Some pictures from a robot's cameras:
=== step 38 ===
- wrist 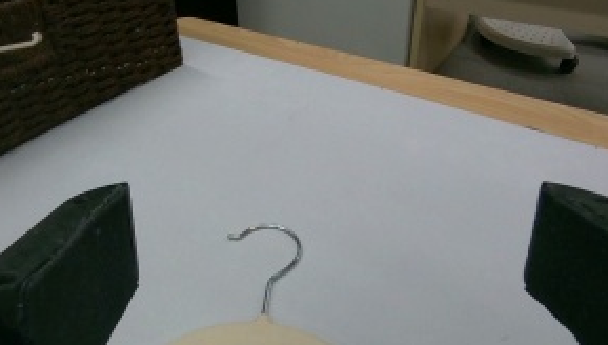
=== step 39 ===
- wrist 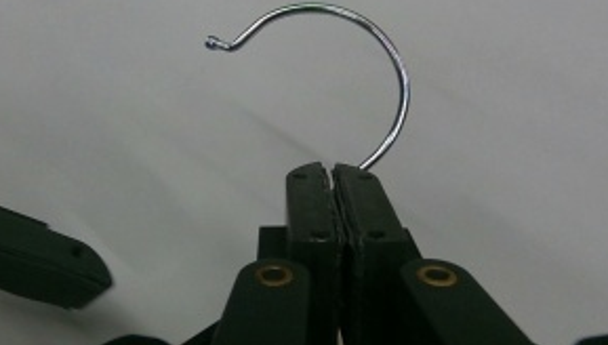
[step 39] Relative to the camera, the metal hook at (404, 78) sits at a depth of 18.7 centimeters.
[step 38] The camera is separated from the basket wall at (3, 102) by 38.6 centimeters.
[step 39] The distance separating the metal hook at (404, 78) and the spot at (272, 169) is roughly 6.7 centimeters.
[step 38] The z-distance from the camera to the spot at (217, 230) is 32.6 centimeters.
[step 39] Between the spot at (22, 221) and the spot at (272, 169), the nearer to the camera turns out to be the spot at (22, 221).
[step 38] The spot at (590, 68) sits 173.9 centimeters from the camera.
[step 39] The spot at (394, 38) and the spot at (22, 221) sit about 15.5 centimeters from each other.
